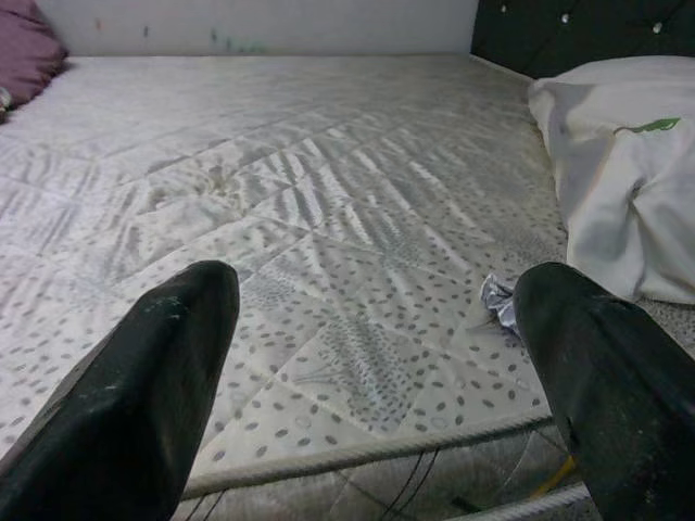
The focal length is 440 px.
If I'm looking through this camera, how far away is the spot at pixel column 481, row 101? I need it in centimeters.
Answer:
about 99.2 centimeters
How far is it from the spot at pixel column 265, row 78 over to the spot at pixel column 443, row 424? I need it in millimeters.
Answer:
about 971 millimeters
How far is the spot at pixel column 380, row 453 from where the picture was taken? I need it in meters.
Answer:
about 0.287 meters
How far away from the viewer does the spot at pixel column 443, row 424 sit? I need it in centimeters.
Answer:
about 30.7 centimeters
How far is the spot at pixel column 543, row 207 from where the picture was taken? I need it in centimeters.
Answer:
about 57.9 centimeters
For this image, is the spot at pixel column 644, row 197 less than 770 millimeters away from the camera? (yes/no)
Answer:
yes
